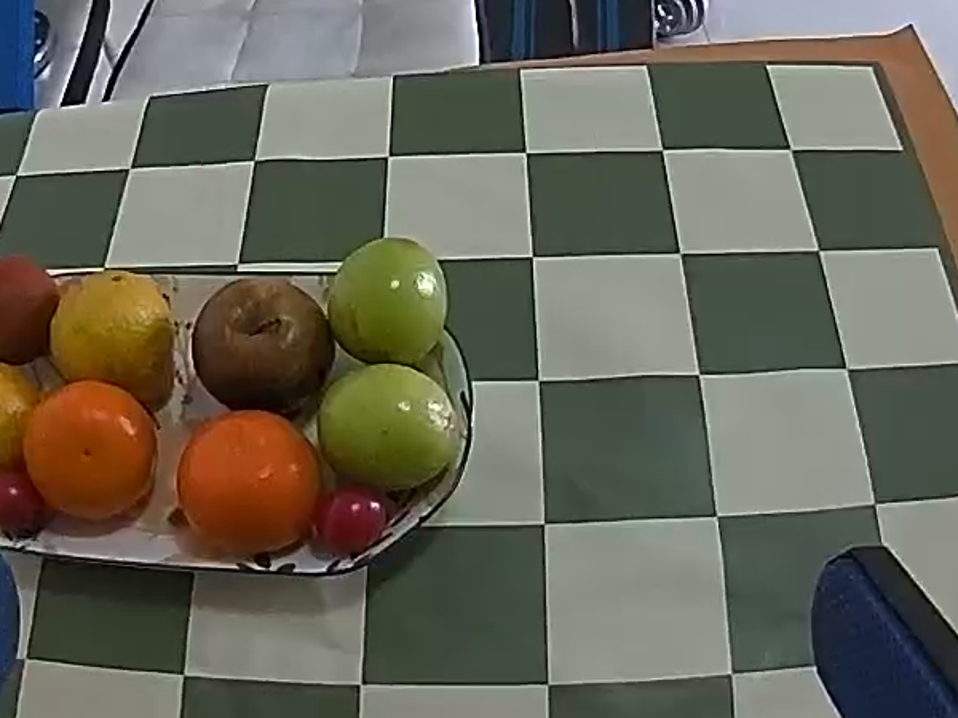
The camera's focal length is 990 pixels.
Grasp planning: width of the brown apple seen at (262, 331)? Probably around 65 millimeters.
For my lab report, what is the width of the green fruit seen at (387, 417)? The green fruit seen at (387, 417): about 59 millimeters.
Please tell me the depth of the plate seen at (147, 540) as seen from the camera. The camera is 427 millimeters from the plate seen at (147, 540).
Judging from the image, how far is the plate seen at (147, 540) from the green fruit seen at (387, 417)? I'd say 128 millimeters.
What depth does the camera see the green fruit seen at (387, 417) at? The depth is 408 millimeters.
